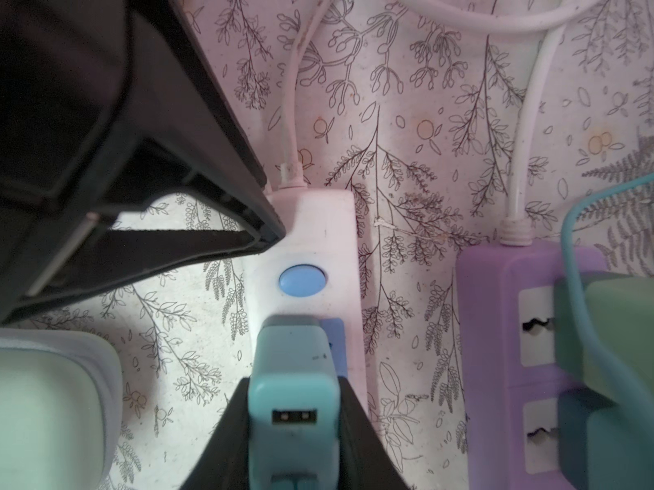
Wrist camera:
If you swept your eyes down from the top edge of the picture, which of the round blue button @ (x=302, y=280) or the plug would you come to first?
the round blue button

To crop the plug out of the photo while keeping the round blue button @ (x=302, y=280), which edge should you trim from: top or bottom?
bottom

